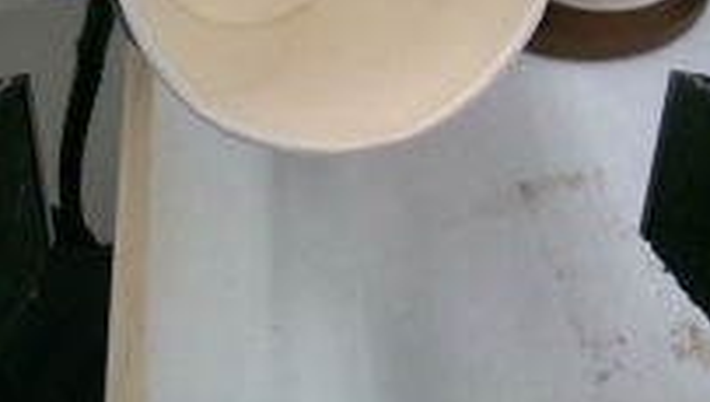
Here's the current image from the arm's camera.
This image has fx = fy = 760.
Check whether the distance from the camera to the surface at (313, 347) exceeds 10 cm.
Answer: Yep
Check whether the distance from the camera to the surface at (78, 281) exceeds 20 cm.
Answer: Yep
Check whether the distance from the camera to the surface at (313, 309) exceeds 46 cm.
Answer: Nope
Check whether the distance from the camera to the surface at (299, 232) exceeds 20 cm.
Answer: Yep
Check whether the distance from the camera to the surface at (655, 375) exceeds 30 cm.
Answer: Nope
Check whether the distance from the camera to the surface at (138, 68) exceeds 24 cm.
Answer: Yep
